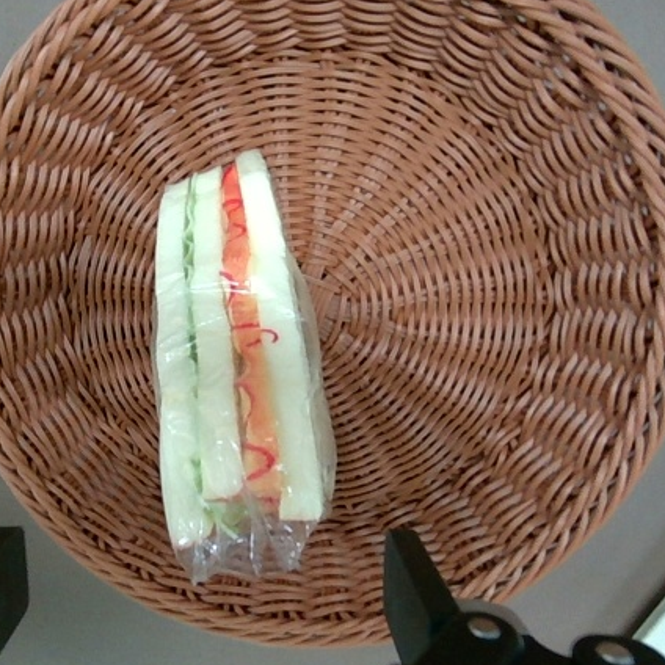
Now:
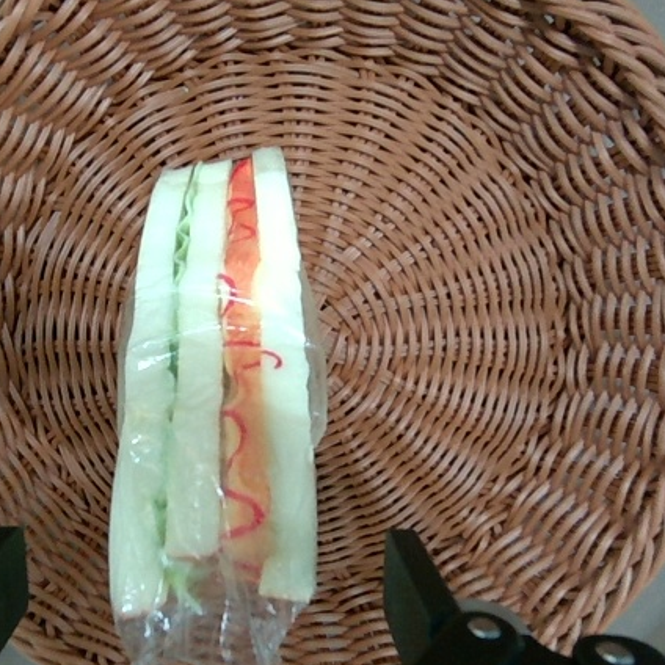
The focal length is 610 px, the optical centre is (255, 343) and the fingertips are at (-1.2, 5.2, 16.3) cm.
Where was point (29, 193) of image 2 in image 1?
[62, 225]
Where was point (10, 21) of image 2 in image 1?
[18, 95]
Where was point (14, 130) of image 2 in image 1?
[40, 178]
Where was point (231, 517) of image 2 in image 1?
[249, 464]
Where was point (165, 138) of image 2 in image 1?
[164, 157]
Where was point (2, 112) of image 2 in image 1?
[27, 166]
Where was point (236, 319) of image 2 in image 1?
[238, 307]
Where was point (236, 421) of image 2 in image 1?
[245, 390]
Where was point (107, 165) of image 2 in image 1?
[121, 189]
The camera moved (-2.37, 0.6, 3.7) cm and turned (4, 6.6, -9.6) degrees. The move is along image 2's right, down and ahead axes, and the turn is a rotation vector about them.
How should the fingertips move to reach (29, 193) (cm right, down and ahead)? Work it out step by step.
Same point in image 1: (62, 225)
Lens distortion: small
With the camera's turn undone = (62, 225) rotated by (-4, -6.6, 9.6) degrees = (5, 227)
Disparity in y = 227 − 193 = 34 px
Pixels from centre = 227 − 343 = -116 px
Depth = (focal length × move down − pixels from centre × move ahead) / disparity = (610 × 0.6 − (-116) × 3.7) / 34 = (366 − (-429.2)) / 34 = 795.2 / 34 = 23.4 cm
Right of the camera = (x − centre x) × depth / focal length = (29 − 255) × 23.4 / 610 = -8.7 cm
Down from the camera = (y − centre y) × depth / focal length = (193 − 343) × 23.4 / 610 = -5.8 cm
From the fingertips = (right, down, depth) − fingertips = (-8.7, -5.8, 23.4) − (-1.2, 5.2, 16.3) = (-7.5, -11.0, 7.1) cm
Is that point where the fingertips would close? no
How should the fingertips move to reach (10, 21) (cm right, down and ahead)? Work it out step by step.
Same point in image 1: (18, 95)
Lens distortion: small
With the camera's turn undone = (18, 95) rotated by (-4, -6.6, 9.6) degrees = (-15, 90)
Disparity in y = 90 − 21 = 69 px
Pixels from centre = 90 − 343 = -253 px
Depth = (focal length × move down − pixels from centre × move ahead) / disparity = (610 × 0.6 − (-253) × 3.7) / 69 = (366 − (-936.1)) / 69 = 1302.1 / 69 = 18.9 cm
Right of the camera = (x − centre x) × depth / focal length = (10 − 255) × 18.9 / 610 = -7.6 cm
Down from the camera = (y − centre y) × depth / focal length = (21 − 343) × 18.9 / 610 = -10.0 cm
From the fingertips = (right, down, depth) − fingertips = (-7.6, -10.0, 18.9) − (-1.2, 5.2, 16.3) = (-6.4, -15.2, 2.6) cm
Is that point where the fingertips would close? no
